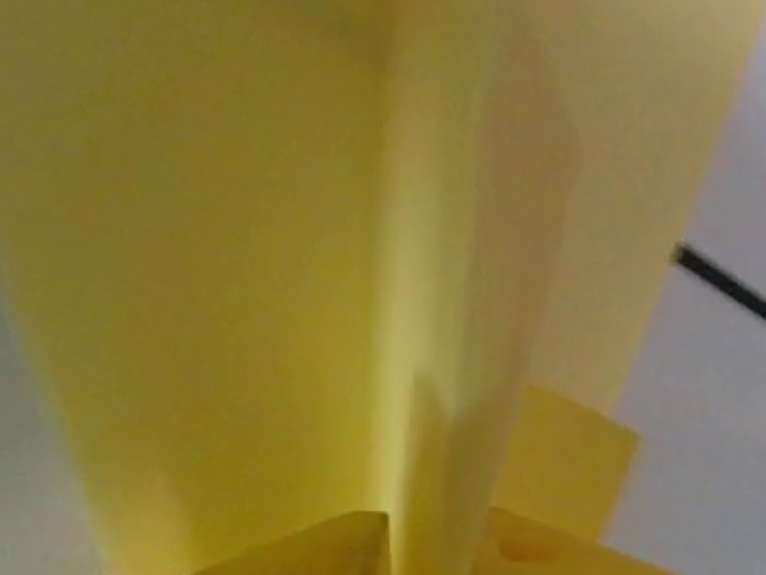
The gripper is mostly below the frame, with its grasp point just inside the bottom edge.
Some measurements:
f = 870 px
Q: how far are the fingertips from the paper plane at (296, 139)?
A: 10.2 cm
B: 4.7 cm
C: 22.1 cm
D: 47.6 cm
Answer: B: 4.7 cm
